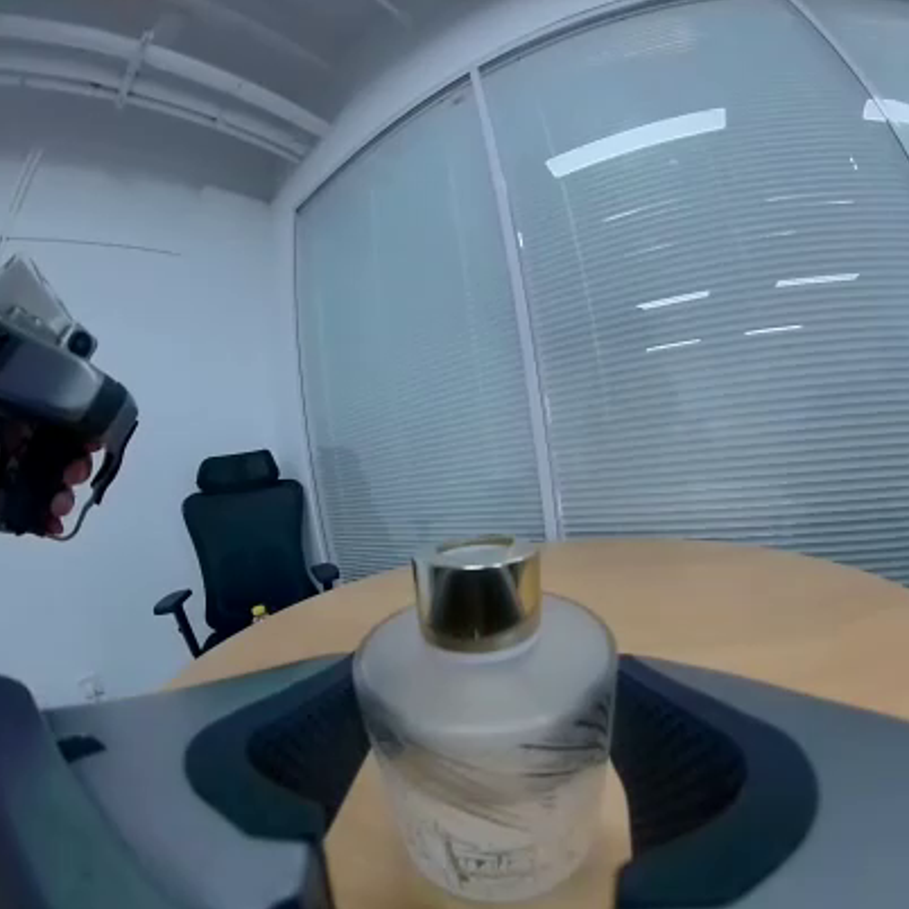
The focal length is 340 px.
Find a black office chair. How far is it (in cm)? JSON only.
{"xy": [243, 525], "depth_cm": 124.1}
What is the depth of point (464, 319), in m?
0.93
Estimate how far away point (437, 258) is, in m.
0.95
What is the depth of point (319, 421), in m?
1.35
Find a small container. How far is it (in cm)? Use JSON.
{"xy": [485, 772], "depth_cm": 5.9}
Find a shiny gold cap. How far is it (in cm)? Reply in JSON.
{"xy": [480, 593], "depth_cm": 6.8}
